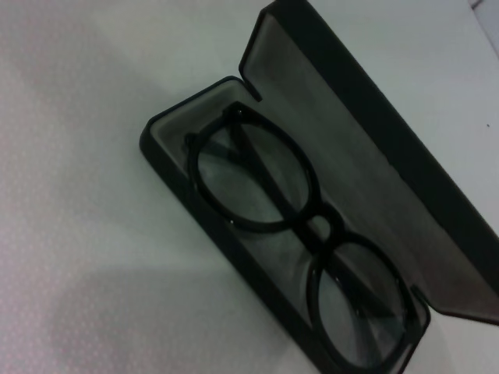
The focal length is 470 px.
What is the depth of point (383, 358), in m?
0.22
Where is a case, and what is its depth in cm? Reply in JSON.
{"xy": [366, 148], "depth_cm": 18.0}
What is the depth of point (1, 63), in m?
0.20
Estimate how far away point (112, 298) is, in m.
0.18
